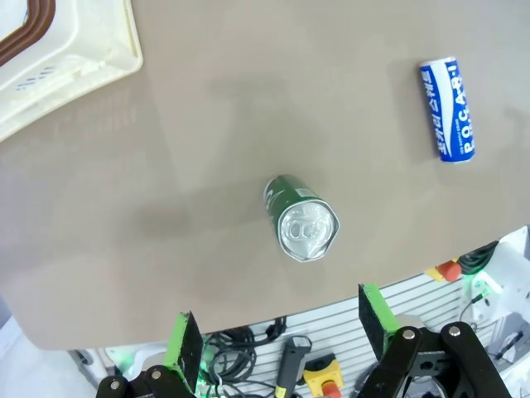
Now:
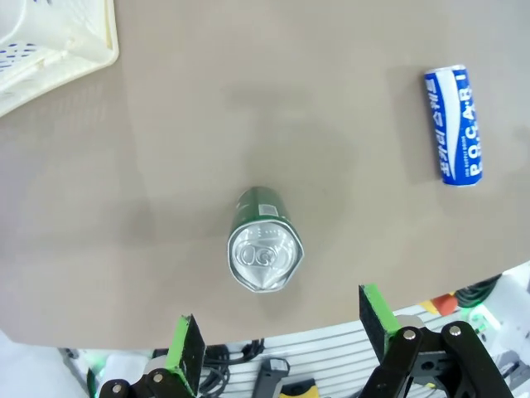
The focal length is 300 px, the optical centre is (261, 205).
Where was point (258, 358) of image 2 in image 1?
[281, 338]
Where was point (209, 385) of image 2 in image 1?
[238, 368]
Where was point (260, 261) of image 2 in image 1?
[305, 235]
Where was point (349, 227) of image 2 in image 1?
[362, 206]
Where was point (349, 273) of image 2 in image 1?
[364, 247]
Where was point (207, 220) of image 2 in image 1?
[237, 209]
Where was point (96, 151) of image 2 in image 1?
[128, 153]
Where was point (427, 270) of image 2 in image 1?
[432, 240]
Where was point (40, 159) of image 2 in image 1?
[69, 166]
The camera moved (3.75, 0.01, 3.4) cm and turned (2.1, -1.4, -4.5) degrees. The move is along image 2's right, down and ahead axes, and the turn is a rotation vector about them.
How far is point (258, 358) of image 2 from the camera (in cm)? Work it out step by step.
In image 1: (281, 338)
Lens distortion: too large to triangulate
Depth by eye ≈ 52.4 cm
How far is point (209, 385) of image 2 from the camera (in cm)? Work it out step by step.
In image 1: (238, 368)
Lens distortion: too large to triangulate
Depth by eye ≈ 49.6 cm
